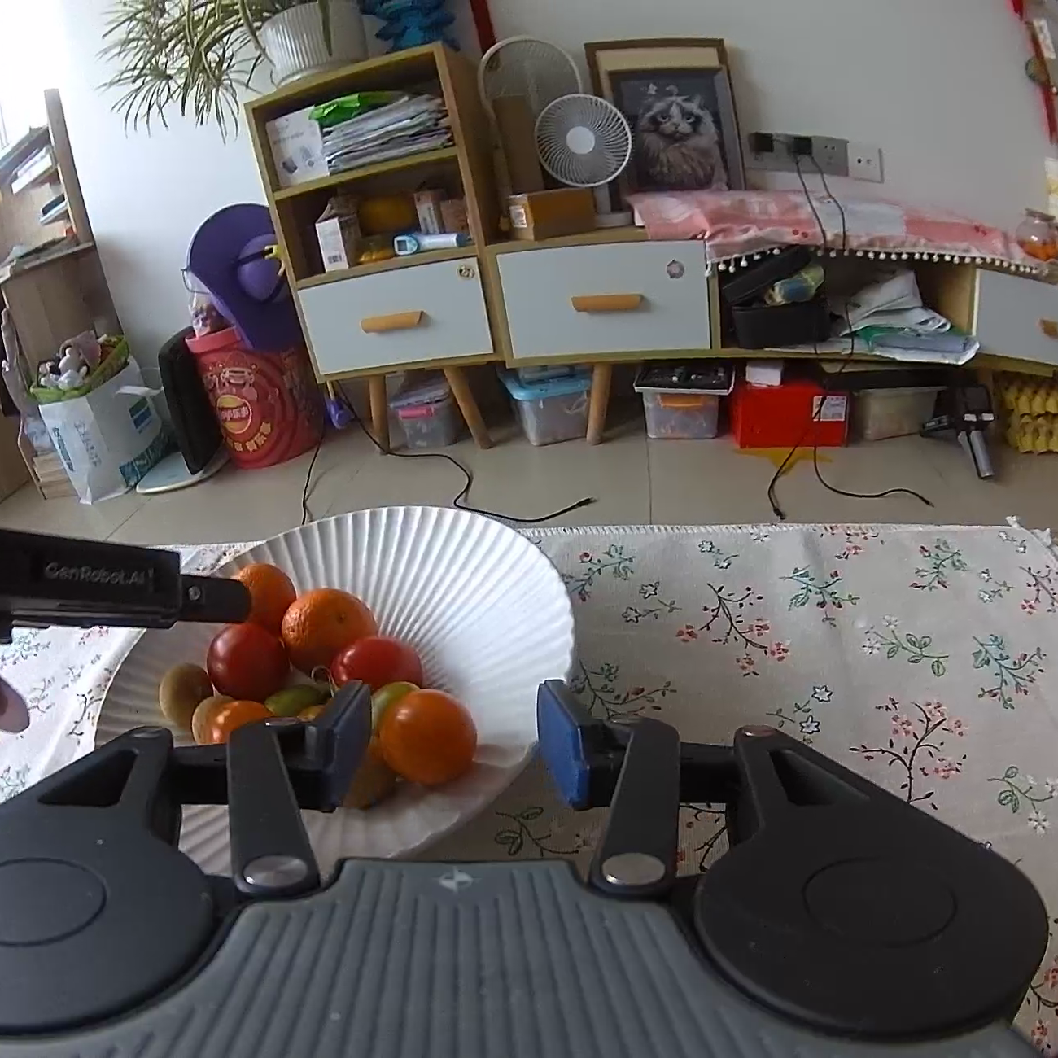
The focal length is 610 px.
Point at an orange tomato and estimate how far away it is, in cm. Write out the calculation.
Pixel: (428, 732)
Edge pixels: (394, 704), (463, 773)
Size in pixels = sqrt((463 - 394)**2 + (773 - 704)**2) = 98 px
Real size ~ 3.0 cm
Distance from the camera = focal length * real size / size in pixels = 610 * 3.0 / 98 = 18.7 cm
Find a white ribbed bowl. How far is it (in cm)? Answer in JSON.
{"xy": [460, 585], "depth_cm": 27.7}
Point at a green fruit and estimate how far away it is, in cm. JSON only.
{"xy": [293, 699], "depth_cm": 23.4}
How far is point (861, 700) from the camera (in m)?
0.207
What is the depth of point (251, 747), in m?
0.083
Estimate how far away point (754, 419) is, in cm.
100.0
